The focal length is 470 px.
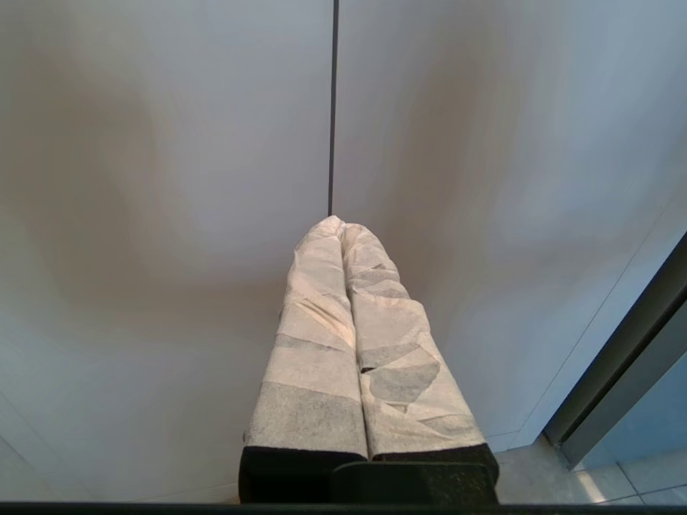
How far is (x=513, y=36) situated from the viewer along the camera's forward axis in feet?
1.449

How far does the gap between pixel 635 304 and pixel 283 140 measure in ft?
2.466

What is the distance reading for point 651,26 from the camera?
0.474 metres

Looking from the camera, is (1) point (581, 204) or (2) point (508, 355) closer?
(1) point (581, 204)

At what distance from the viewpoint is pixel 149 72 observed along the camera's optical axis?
0.370 meters

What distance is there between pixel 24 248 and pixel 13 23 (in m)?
0.223

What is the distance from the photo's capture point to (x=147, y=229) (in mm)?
473

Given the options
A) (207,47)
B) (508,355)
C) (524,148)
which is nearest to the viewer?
(207,47)

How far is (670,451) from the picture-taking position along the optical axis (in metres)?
1.217

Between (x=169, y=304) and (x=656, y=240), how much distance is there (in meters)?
0.701

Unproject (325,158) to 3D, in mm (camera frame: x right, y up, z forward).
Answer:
(-20, 101, 476)

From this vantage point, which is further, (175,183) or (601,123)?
(601,123)

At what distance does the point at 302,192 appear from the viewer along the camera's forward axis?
1.628ft

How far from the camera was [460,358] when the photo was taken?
0.828m

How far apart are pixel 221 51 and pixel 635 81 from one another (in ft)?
1.398

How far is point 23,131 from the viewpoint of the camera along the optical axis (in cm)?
37.1

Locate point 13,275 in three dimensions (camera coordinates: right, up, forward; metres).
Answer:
(-0.352, -0.019, 0.464)
